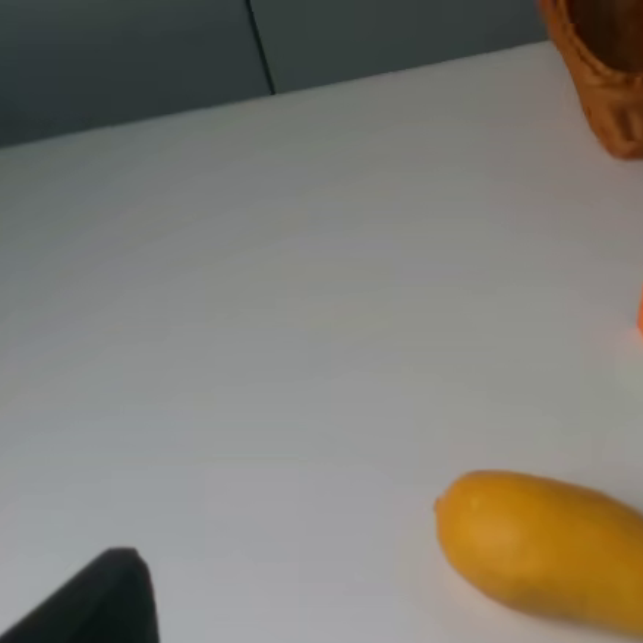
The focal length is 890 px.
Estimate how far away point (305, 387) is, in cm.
50.1
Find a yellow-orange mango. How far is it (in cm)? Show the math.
Location: (561, 552)
Edges: (550, 615), (580, 486)
Apparent span = √((580 - 550)² + (615 - 486)²) = 132 px
Real span ≈ 5.7 cm
Depth = focal length × real span / apparent span = 890 × 5.7 / 132 = 38.4 cm
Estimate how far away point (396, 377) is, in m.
0.50
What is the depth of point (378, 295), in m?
0.54
